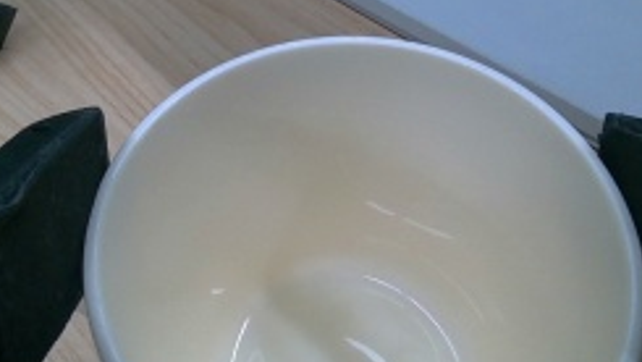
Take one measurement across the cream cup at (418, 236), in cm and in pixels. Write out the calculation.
Real size ≈ 7.8 cm
Opposite edges: (87, 236), (635, 236)
Apparent size = 635 - 87 = 548 px
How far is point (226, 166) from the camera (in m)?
0.107
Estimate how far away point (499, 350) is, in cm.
10.1
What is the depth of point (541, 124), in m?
0.093
